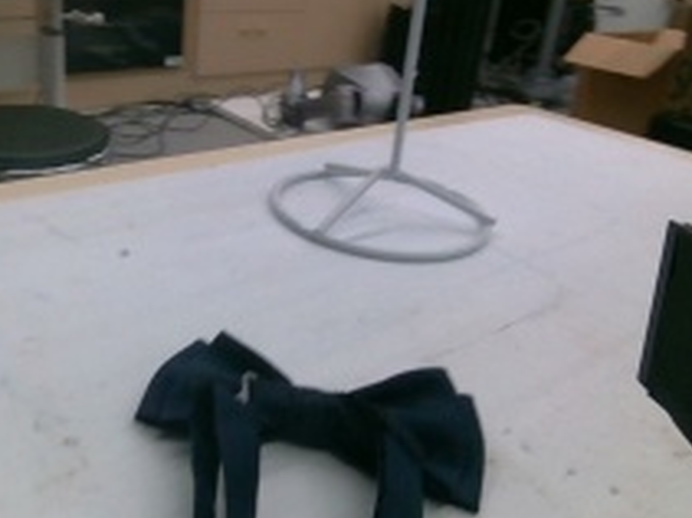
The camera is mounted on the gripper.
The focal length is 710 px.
The spot at x=44, y=306: less than 230 mm from camera?
Answer: no
How much farther off is the spot at x=47, y=14 than the spot at x=142, y=227? Tell me briefly.
Answer: About 1434 mm.
Give an estimate of the distance between the spot at x=44, y=306 and the spot at x=47, y=14. Tell me briefly.
Answer: About 1806 mm.
